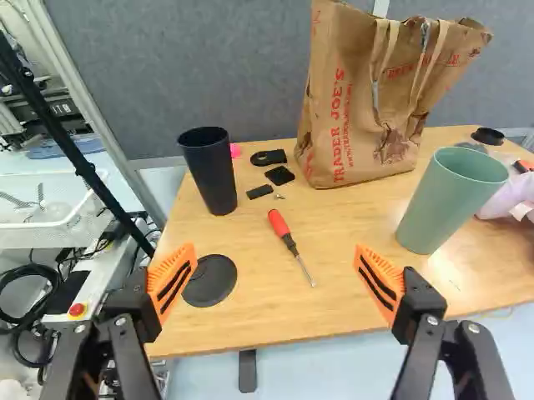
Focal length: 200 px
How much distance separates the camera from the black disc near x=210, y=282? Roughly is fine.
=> The depth is 13 in.
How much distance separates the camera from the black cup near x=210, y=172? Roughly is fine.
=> The depth is 14 in.
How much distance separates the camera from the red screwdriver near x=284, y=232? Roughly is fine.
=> The depth is 15 in.
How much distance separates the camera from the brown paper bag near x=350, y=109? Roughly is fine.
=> The depth is 17 in.
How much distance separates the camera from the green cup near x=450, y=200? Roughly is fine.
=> The depth is 10 in.
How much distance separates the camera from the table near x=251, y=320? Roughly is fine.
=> The depth is 11 in.
